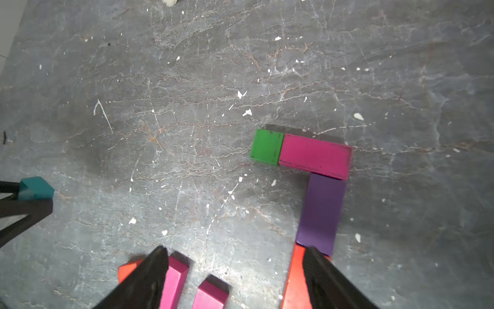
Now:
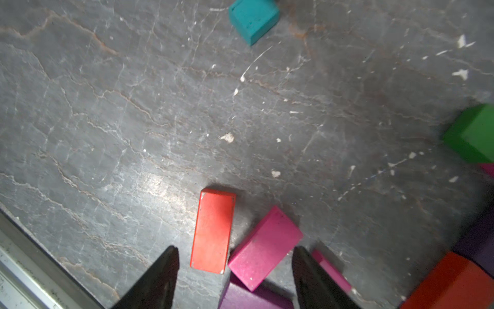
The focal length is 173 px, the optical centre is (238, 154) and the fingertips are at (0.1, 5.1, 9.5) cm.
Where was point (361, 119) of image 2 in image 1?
[201, 171]
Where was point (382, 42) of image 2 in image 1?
[196, 119]
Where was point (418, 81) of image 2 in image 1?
[225, 130]
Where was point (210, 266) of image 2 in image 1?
out of view
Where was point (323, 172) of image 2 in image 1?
[191, 218]
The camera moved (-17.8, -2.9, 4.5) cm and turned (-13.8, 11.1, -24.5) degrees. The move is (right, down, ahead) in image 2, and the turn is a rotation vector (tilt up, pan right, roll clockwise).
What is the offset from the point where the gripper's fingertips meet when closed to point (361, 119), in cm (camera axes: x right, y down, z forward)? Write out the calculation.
Same point in image 1: (201, 171)
Lens distortion: small
Corrected for the turn = (201, 171) rotated by (13.8, -11.1, 24.5) degrees = (169, 104)
Parallax in x = 169 - 361 = -192 px
Pixels from centre = 169 - 238 = -69 px
Depth = (focal length * move right - pixels from centre * move ahead) / parallax = (173 * (-17.8) - (-69) * 4.5) / (-192) = (-3079.4 - (-310.5)) / (-192) = -2768.9 / (-192) = 14.4 cm
Right of the camera = (x - centre x) * depth / focal length = (361 - 238) * 14.4 / 173 = 10.2 cm
Down from the camera = (y - centre y) * depth / focal length = (119 - 154) * 14.4 / 173 = -2.9 cm
Offset = (right, down, depth) - fingertips = (10.2, -2.9, 14.4) - (0.1, 5.1, 9.5) = (10.1, -8.0, 4.9) cm
Between the fingers? no
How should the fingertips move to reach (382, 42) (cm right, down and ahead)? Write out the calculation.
Same point in image 1: (196, 119)
Lens distortion: small
Corrected for the turn = (196, 119) rotated by (13.8, -11.1, 24.5) degrees = (185, 45)
Parallax in x = 185 - 382 = -197 px
Pixels from centre = 185 - 238 = -53 px
Depth = (focal length * move right - pixels from centre * move ahead) / parallax = (173 * (-17.8) - (-53) * 4.5) / (-197) = (-3079.4 - (-238.5)) / (-197) = -2840.9 / (-197) = 14.4 cm
Right of the camera ≈ 12.1 cm
Down from the camera ≈ -8.7 cm
Offset = (right, down, depth) - fingertips = (12.1, -8.7, 14.4) - (0.1, 5.1, 9.5) = (12.0, -13.8, 4.9) cm
Between the fingers? no
